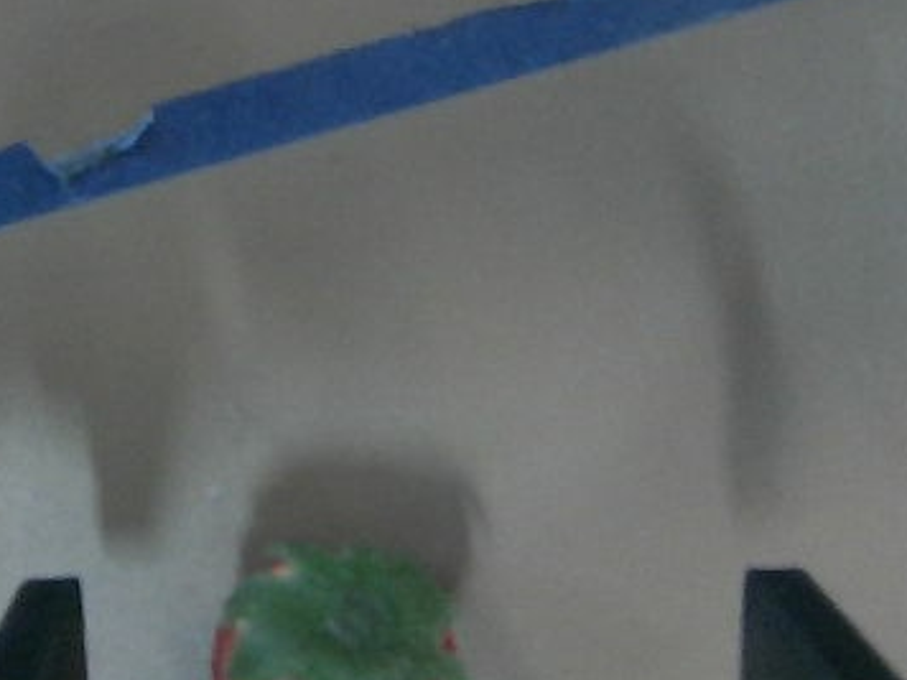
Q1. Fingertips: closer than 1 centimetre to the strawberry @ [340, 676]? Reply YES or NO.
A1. NO

